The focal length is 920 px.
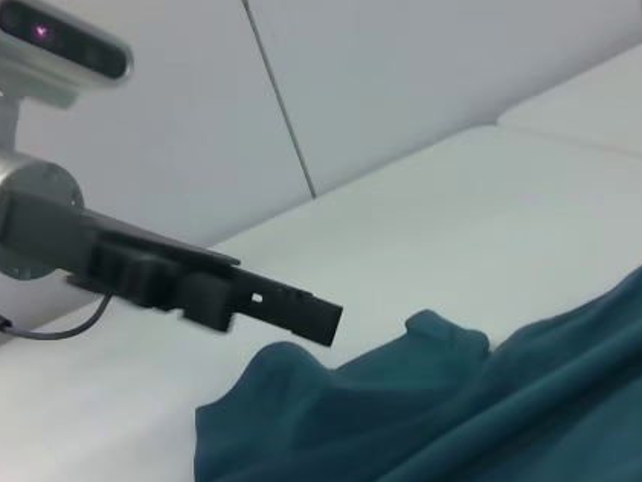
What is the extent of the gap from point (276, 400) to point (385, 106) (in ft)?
1.37

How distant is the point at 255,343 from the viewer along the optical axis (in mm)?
626

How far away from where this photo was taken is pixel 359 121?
2.831 ft

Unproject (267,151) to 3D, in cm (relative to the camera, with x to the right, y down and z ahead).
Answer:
(-4.9, -8.1, 84.2)

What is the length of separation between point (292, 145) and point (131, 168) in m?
0.15

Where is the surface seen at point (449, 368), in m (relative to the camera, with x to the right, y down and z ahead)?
(0.068, 0.068, 0.490)

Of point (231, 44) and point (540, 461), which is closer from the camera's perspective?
point (540, 461)

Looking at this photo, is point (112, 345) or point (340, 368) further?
point (112, 345)

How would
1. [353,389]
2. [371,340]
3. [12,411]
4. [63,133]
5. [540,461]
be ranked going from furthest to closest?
[63,133] → [12,411] → [371,340] → [353,389] → [540,461]

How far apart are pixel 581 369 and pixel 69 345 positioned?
44.0cm

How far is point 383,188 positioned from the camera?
81.8cm

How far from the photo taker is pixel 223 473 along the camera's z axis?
1.578ft

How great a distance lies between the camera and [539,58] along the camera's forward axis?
2.979 feet

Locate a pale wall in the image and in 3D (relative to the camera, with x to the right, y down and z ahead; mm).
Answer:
(433, 25), at (104, -198, 860)

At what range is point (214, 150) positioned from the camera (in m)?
0.82

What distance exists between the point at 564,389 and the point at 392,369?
114 millimetres

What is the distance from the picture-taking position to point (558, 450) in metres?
0.41

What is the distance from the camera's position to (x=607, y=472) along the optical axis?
0.39 metres
